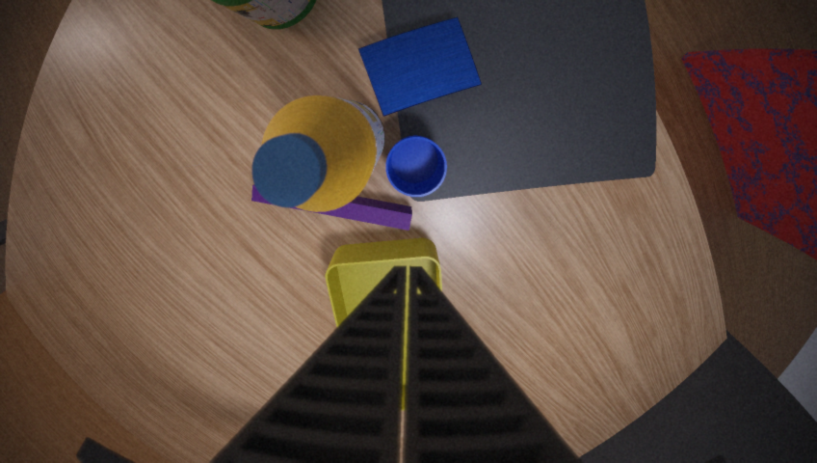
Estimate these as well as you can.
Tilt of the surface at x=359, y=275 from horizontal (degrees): 0
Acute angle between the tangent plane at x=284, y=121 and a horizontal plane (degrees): 59
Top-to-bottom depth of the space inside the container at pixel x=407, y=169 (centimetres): 3.5
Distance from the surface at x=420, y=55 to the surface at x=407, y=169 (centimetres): 9.7
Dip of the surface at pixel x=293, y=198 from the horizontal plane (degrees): 0
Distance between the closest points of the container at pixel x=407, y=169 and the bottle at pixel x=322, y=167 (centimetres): 0.6
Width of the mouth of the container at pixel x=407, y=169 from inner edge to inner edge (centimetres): 4.3
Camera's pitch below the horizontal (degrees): 69
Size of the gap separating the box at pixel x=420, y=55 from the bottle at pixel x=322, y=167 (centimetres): 0.4
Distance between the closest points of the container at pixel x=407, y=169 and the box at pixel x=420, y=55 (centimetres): 2.2
